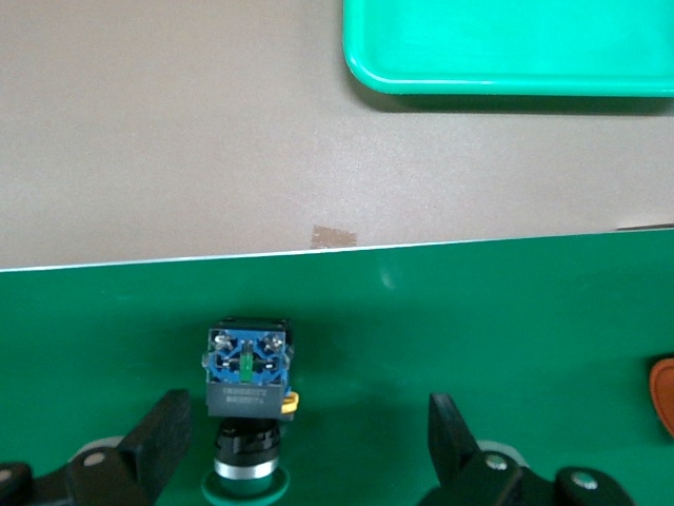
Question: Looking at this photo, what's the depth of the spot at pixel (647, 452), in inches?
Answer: Looks like 7.8in.

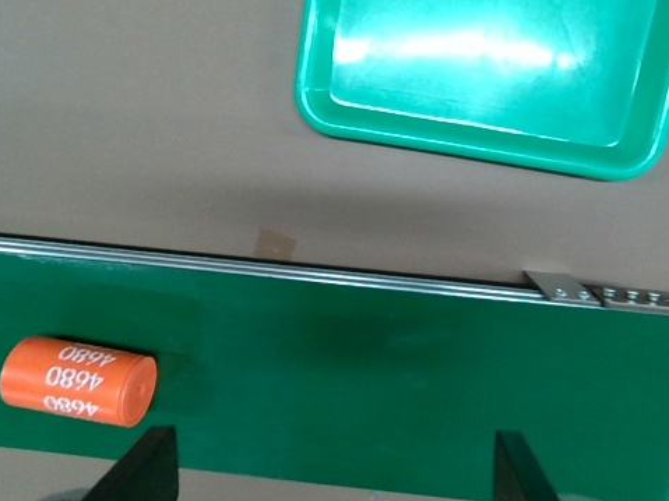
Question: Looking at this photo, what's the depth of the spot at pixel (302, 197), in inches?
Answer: Looks like 16.1in.

